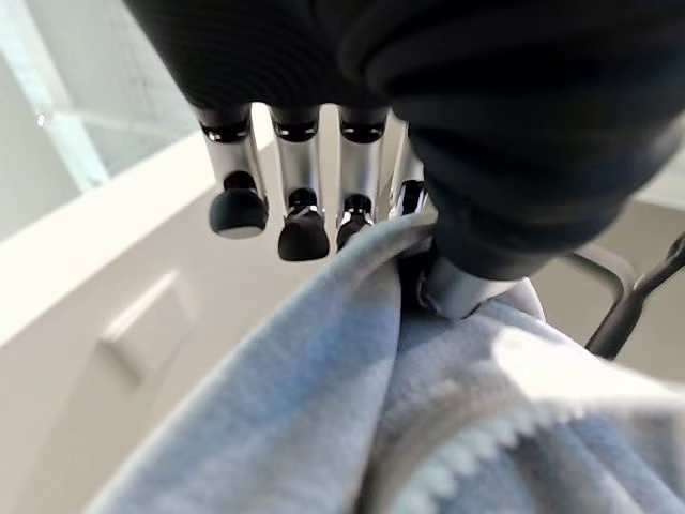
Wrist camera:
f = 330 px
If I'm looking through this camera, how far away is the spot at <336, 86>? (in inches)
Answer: 3.0 inches
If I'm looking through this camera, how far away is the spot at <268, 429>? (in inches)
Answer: 2.7 inches
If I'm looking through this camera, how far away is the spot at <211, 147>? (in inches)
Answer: 4.4 inches
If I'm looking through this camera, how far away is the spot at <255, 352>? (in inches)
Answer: 3.0 inches
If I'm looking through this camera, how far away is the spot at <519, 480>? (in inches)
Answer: 2.8 inches
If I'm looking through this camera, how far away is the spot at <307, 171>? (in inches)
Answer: 5.3 inches
